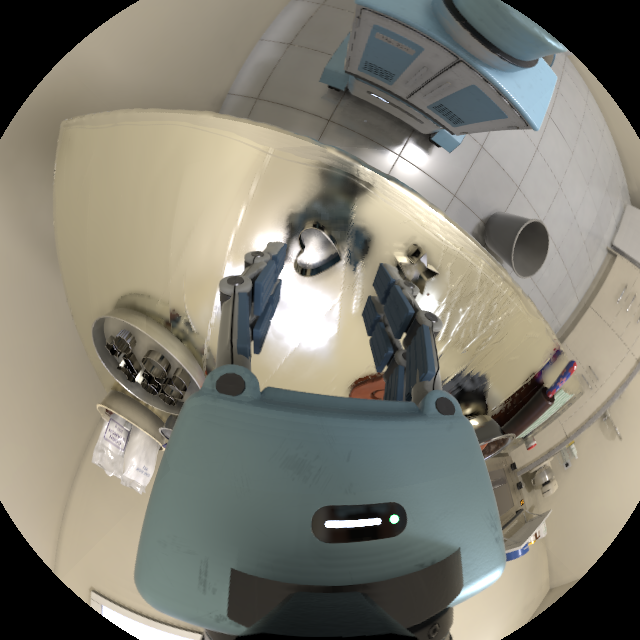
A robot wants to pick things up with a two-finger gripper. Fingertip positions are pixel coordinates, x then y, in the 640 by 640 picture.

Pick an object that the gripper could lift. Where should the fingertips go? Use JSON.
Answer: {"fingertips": [[283, 273], [356, 257]]}

